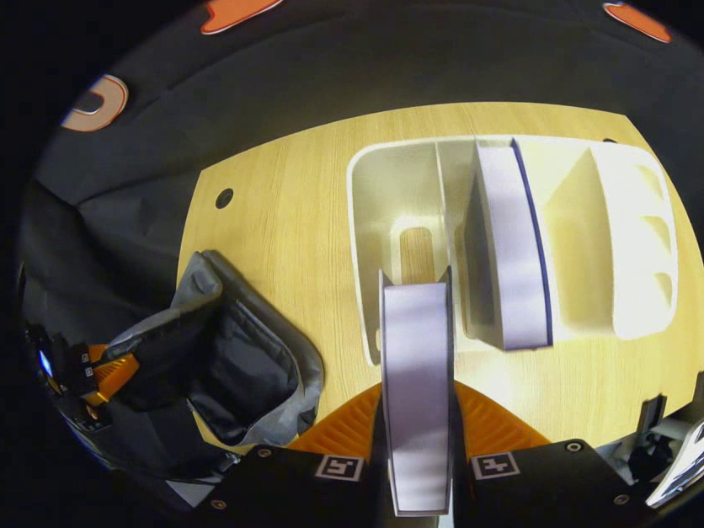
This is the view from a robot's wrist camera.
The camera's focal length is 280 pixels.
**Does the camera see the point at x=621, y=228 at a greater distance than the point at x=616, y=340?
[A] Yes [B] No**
B

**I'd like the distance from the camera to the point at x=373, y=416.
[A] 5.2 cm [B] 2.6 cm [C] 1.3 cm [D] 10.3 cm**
D

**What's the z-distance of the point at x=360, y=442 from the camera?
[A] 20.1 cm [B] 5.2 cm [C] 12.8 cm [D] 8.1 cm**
D

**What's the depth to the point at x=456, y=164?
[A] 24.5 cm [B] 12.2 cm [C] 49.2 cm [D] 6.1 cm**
A

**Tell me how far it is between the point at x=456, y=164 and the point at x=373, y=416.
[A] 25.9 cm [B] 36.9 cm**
A

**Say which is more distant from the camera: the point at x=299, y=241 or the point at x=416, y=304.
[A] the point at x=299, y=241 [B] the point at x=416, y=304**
A

